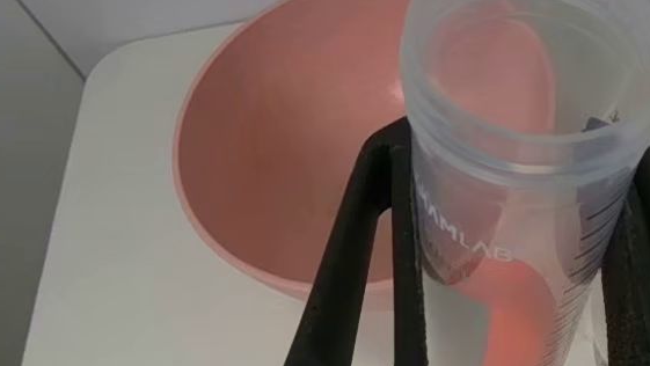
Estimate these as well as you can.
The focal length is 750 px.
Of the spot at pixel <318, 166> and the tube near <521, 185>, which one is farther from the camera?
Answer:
Looks like the spot at pixel <318, 166>.
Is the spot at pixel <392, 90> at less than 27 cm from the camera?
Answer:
no
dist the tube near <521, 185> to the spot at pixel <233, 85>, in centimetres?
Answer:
~25.0 cm
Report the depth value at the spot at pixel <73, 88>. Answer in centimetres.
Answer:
Depth: 48.3 cm.
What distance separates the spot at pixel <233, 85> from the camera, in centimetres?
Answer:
Close to 33.0 cm.
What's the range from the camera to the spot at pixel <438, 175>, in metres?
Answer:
The camera is 0.099 m from the spot at pixel <438, 175>.
